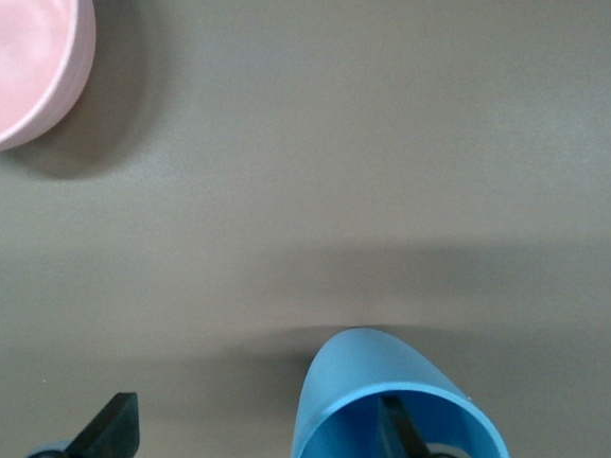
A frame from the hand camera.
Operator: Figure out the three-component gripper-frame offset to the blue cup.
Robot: Right: 1.6 in, then up: 0.5 in, then forward: 0.3 in
